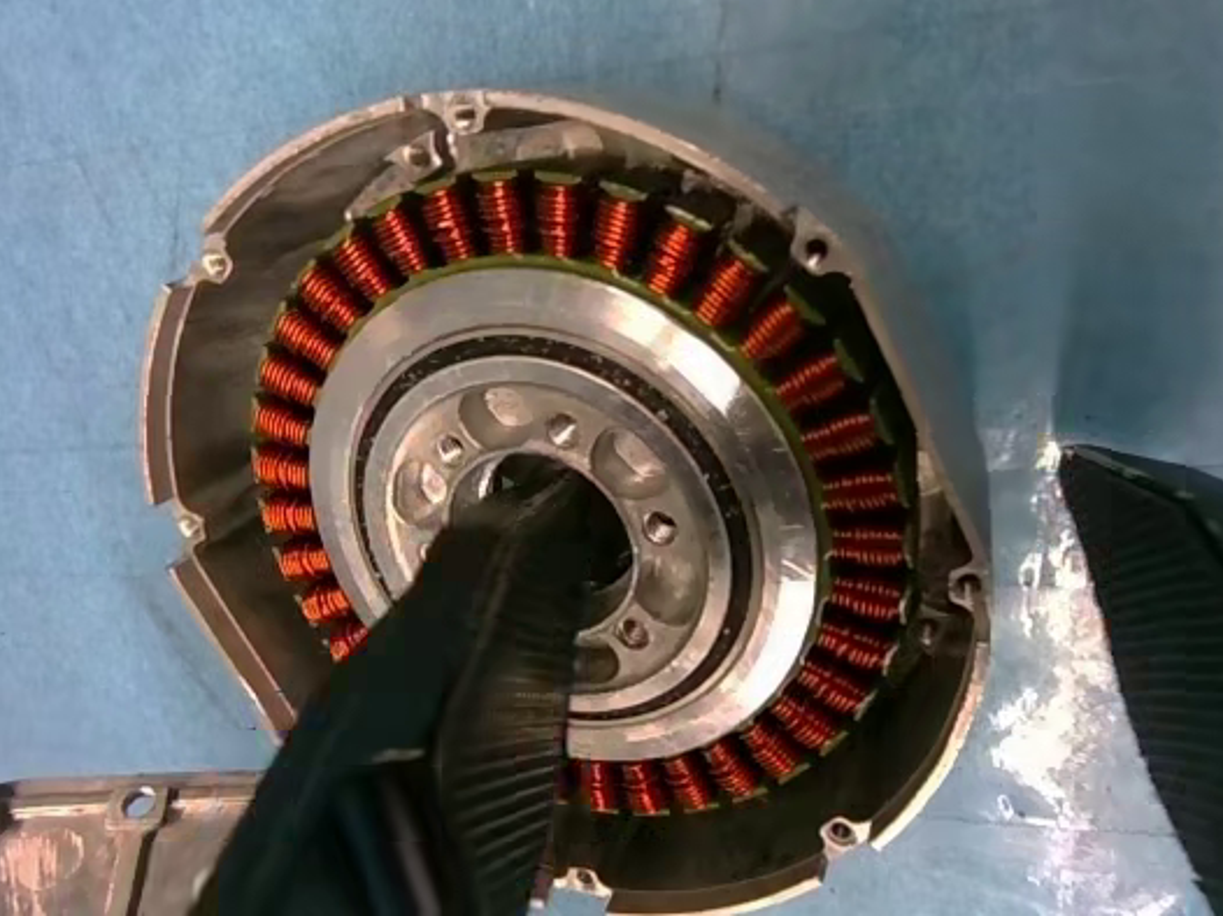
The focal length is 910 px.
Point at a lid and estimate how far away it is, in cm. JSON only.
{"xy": [126, 803], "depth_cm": 10.7}
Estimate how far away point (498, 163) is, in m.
0.096
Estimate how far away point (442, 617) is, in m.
0.072
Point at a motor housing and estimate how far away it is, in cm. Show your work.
Pixel: (684, 424)
Opposite edges: (199, 261), (981, 685)
Span in the image = sqrt((981 - 199)^2 + (685 - 261)^2) = 890 px
Actual span: about 9.8 cm
Depth = focal length * actual span / span in the image = 910 * 9.8 / 890 = 10.0 cm
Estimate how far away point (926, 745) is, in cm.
9.9
